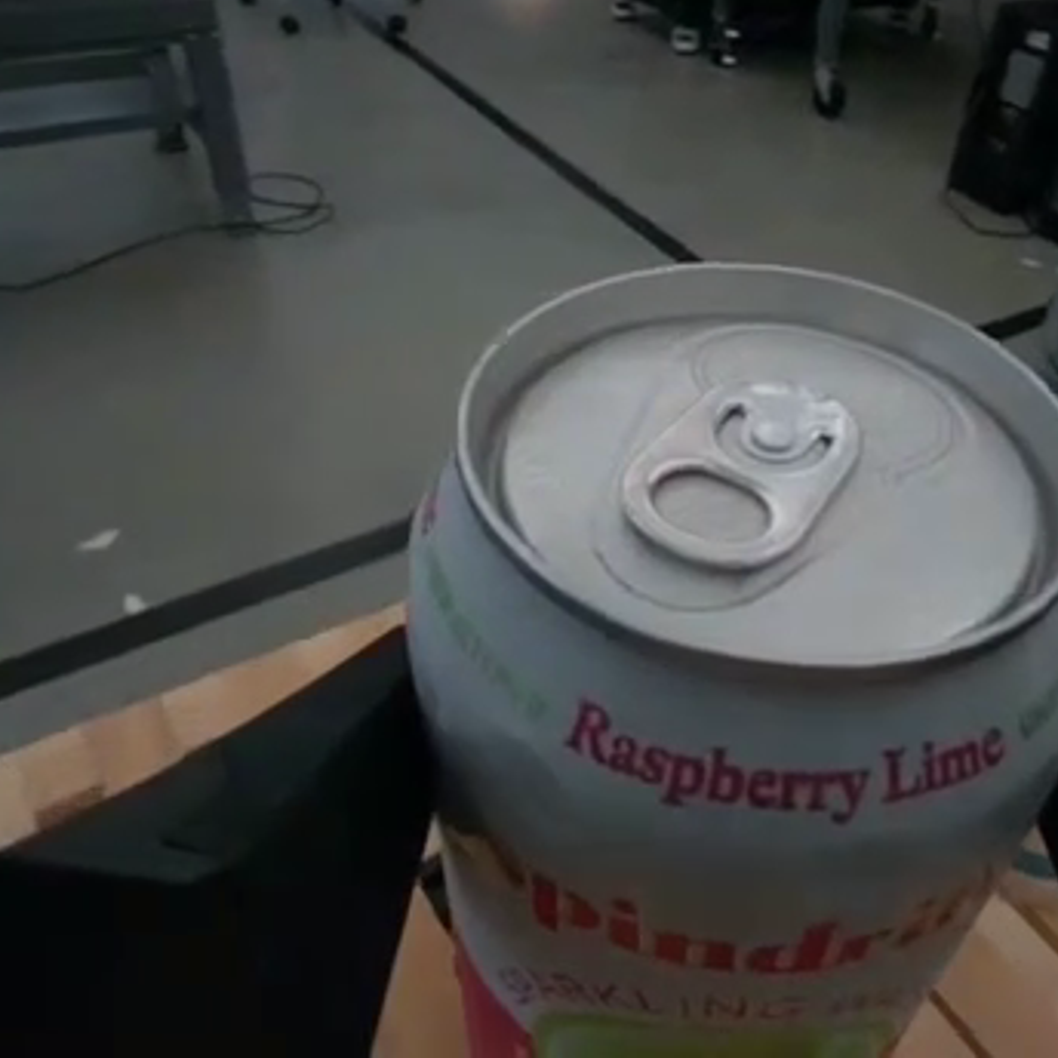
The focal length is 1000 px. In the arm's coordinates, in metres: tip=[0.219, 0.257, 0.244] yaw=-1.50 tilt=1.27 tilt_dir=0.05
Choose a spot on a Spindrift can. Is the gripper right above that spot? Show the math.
Spindrift can: at (748, 659)
Where the gripper would land: (753, 686)
Offset right in the image ≈ -0.006 m
Offset up in the image ≈ -0.026 m (as if seen from straight overhead; perspective puts the point's pixel above the landing spot)
Image right, in the arm's axes = (cos(yaw), sin(yaw)) = (cos(-1.50), sin(-1.50)) = (0.071, -0.997)
Image up, in the arm's axes = (-sin(yaw), cos(yaw)) = (0.997, 0.071)
Move = offset right × image right + offset up × image up = -0.006 × (0.071, -0.997) + (-0.026) × (0.997, 0.071) = (-0.026, 0.004) m
Goal = tip + move = (0.219, 0.257) + (-0.026, 0.004) = (0.193, 0.261) m
Distance to move = √((-0.026)² + 0.004²) = 0.026 m
Lined up (within 0.02 m)? 0.026 ≥ 0.02, so no
